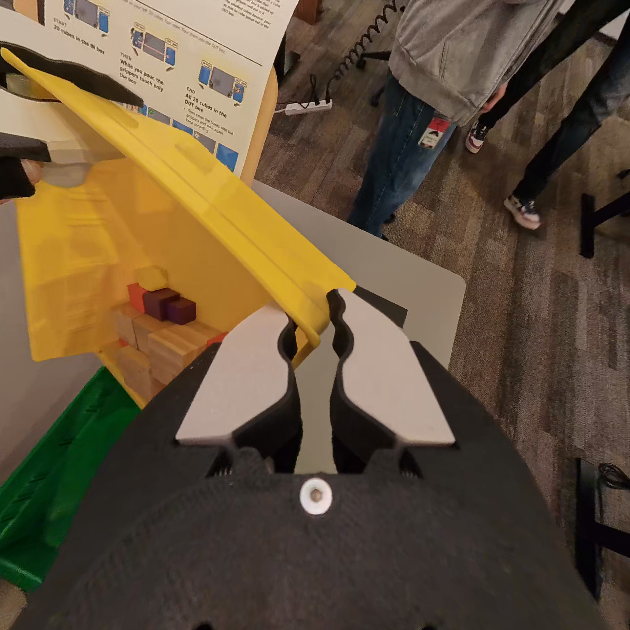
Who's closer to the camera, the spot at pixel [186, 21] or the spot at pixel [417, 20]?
spot at pixel [186, 21]
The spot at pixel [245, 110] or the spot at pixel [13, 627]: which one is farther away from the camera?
spot at pixel [245, 110]
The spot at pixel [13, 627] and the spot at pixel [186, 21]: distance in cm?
46.9
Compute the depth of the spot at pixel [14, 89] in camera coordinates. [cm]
15.0
